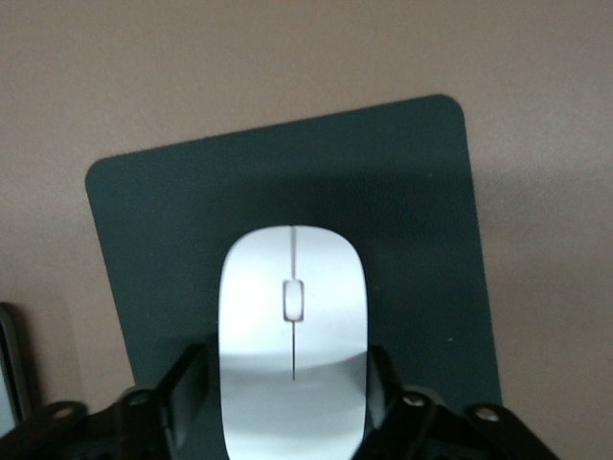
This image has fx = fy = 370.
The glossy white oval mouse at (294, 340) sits 0.033 m from the gripper's fingertips.
